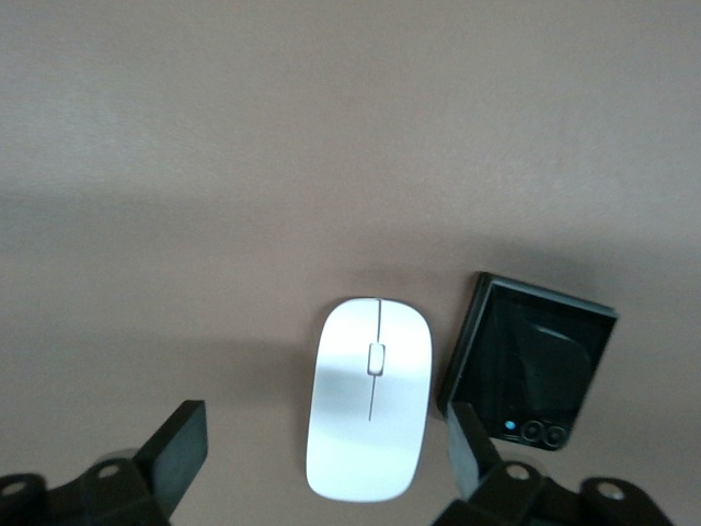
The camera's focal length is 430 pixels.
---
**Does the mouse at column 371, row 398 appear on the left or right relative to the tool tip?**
right

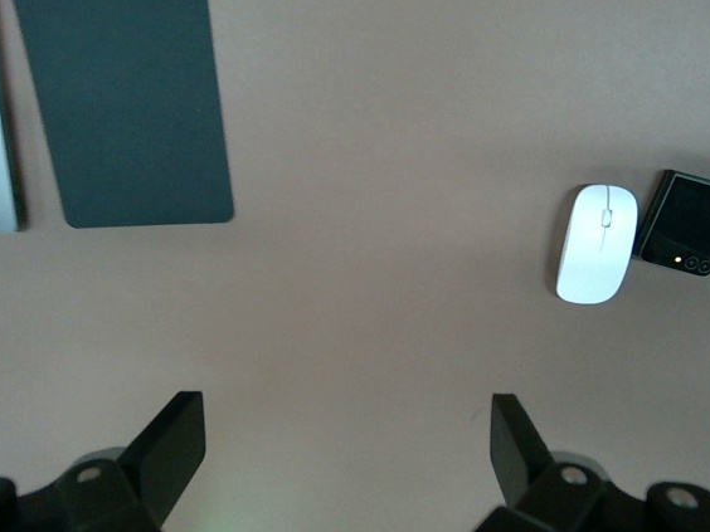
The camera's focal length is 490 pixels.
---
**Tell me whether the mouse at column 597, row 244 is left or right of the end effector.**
right

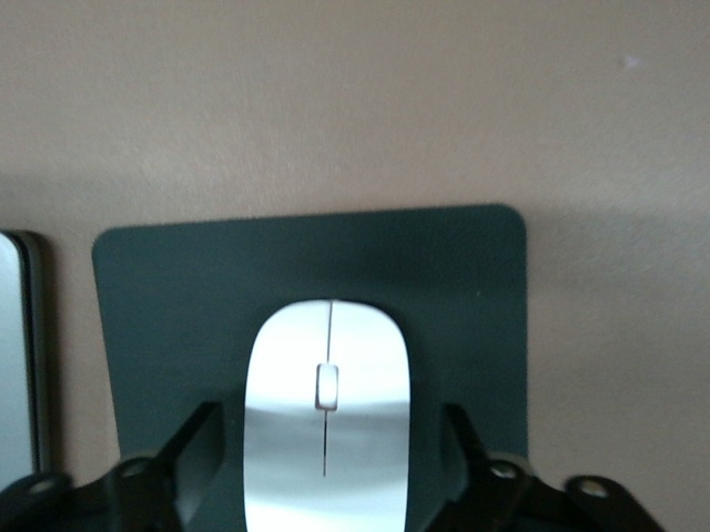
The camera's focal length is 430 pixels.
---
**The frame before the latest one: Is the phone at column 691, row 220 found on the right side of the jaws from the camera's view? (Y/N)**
Y

